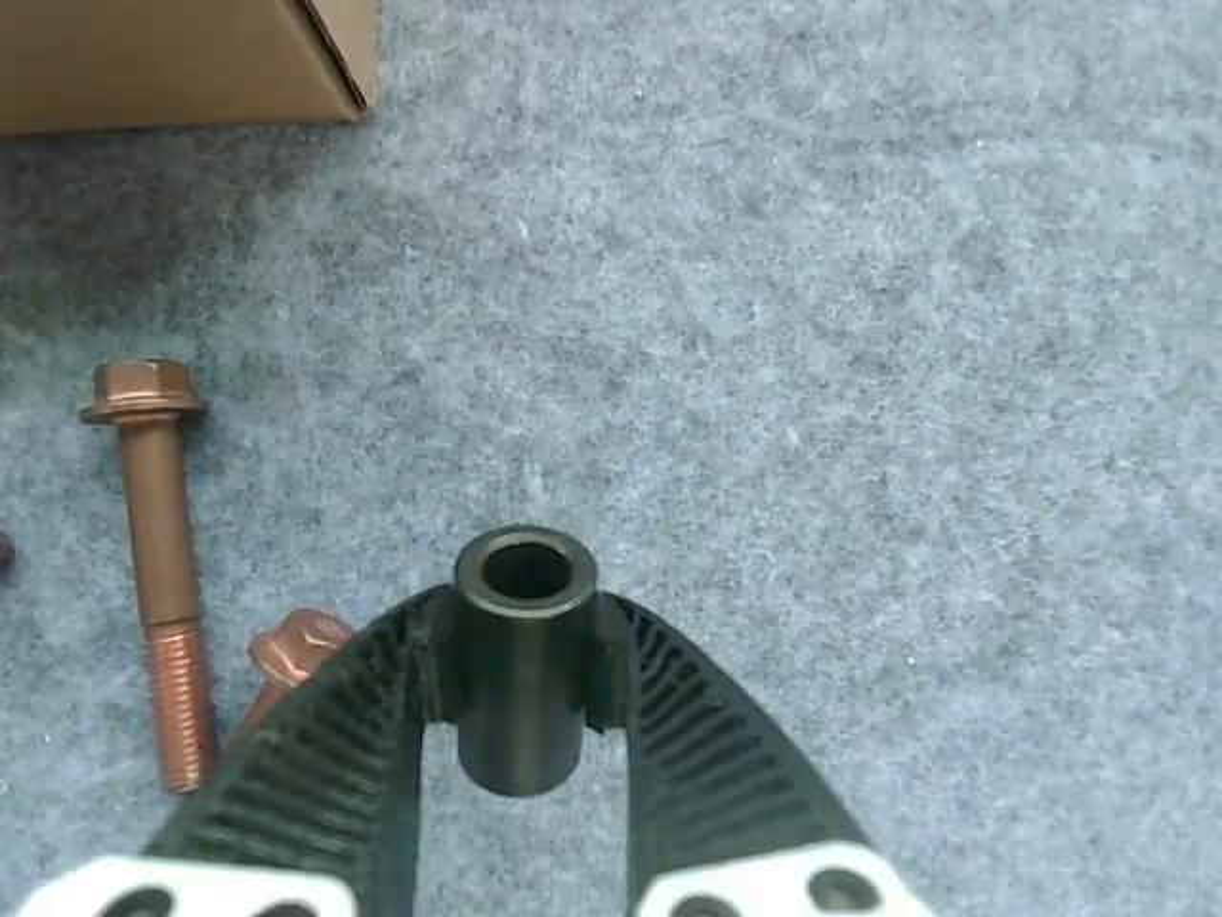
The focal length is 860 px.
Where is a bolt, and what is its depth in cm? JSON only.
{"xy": [153, 554], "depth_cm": 14.8}
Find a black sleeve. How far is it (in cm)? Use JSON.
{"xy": [520, 669], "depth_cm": 11.1}
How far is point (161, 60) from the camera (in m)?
0.14
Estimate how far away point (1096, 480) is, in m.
0.15
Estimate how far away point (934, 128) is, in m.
0.16
